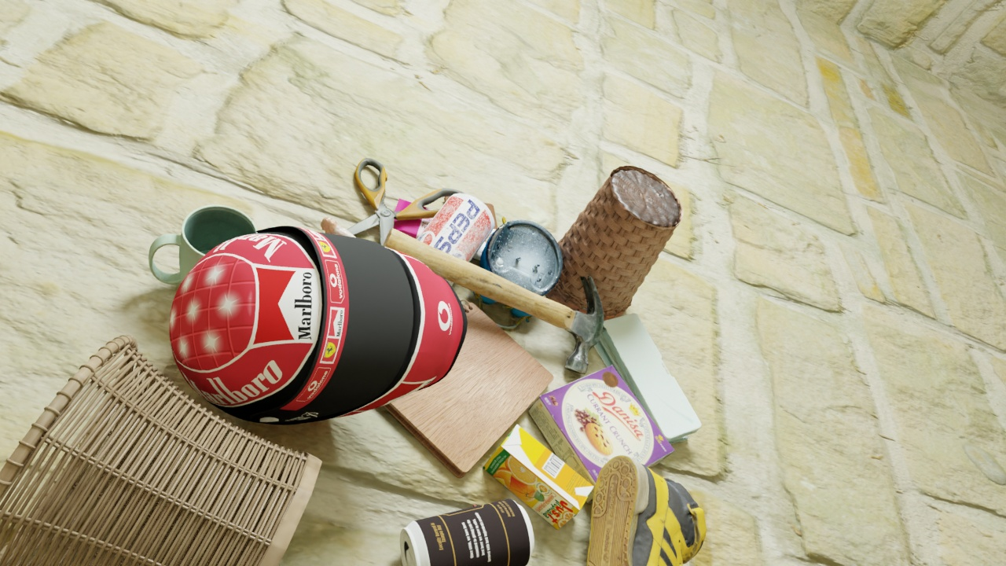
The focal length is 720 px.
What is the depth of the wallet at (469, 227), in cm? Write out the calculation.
Endpoints: (478, 199), (442, 251)
Real size ≈ 10.0 cm
Size in the image = √((478 - 442)² + (251 - 199)²) = 63 px
Distance = focal length · real size / size in the image = 720 · 10.0 / 63 = 114.3 cm
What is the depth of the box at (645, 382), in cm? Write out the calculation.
Endpoints: (609, 319), (683, 439)
Real size ≈ 20.3 cm
Size in the image = √((683 - 609)² + (439 - 319)²) = 141 px
Distance = focal length · real size / size in the image = 720 · 20.3 / 141 = 103.7 cm
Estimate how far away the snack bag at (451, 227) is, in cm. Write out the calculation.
Endpoints: (422, 221), (481, 253)
Real size ≈ 10.2 cm
Size in the image = √((481 - 422)² + (253 - 221)²) = 67 px
Distance = focal length · real size / size in the image = 720 · 10.2 / 67 = 109.6 cm
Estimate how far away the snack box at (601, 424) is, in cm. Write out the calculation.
Endpoints: (588, 374), (648, 465)
Real size ≈ 14.4 cm
Size in the image = √((648 - 588)² + (465 - 374)²) = 109 px
Distance = focal length · real size / size in the image = 720 · 14.4 / 109 = 95.1 cm
